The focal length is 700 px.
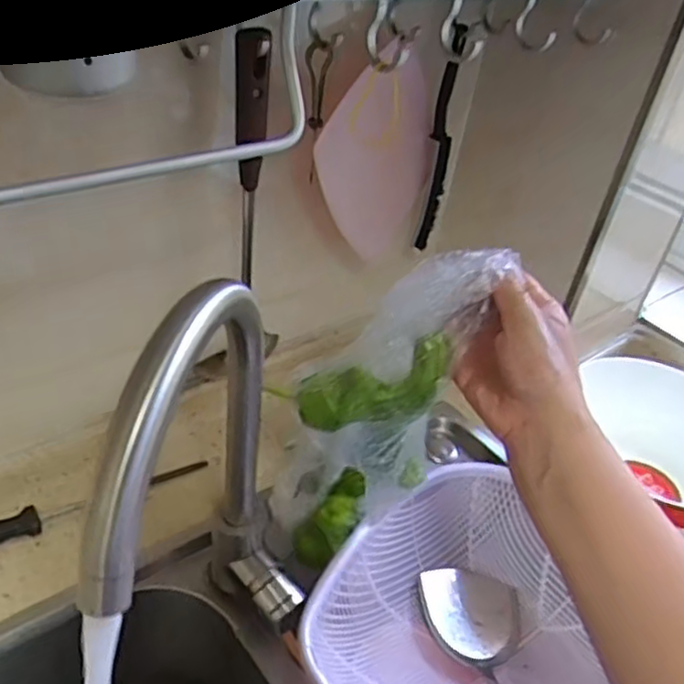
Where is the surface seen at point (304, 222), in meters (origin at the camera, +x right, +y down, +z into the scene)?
(-0.036, -0.115, 0.674)

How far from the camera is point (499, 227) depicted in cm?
80.6

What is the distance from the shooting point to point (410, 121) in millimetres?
673

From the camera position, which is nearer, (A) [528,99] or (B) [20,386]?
(B) [20,386]

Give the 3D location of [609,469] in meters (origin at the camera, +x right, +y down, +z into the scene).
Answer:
(0.142, 0.068, 0.371)

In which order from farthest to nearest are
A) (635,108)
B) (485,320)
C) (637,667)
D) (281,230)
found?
(281,230) > (635,108) > (485,320) > (637,667)

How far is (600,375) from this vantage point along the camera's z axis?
811mm

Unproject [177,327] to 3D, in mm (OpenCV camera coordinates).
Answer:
(-73, -6, 313)

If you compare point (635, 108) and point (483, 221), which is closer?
point (635, 108)

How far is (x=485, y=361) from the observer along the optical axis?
439mm

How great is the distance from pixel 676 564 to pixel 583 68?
494 millimetres

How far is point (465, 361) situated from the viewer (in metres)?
0.45

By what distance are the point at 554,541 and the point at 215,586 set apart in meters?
0.31

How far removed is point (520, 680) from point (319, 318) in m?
0.39

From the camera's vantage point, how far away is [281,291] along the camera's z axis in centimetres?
71.5

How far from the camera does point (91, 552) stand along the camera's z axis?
282 mm

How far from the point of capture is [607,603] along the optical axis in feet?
1.16

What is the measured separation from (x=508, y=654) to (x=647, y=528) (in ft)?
1.15

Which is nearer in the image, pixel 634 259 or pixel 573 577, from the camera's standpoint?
pixel 573 577

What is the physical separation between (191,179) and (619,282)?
579 mm

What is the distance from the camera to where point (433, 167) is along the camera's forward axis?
0.72m

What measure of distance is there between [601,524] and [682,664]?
0.235 ft

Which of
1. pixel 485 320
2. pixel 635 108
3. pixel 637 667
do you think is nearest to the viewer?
pixel 637 667
